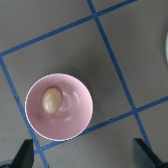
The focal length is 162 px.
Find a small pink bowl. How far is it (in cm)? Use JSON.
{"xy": [75, 120], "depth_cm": 35.3}
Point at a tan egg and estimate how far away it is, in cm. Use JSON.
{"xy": [52, 100], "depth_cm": 34.9}
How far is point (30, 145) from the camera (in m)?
0.134
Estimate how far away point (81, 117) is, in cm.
34.8
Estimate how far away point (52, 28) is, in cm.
37.0
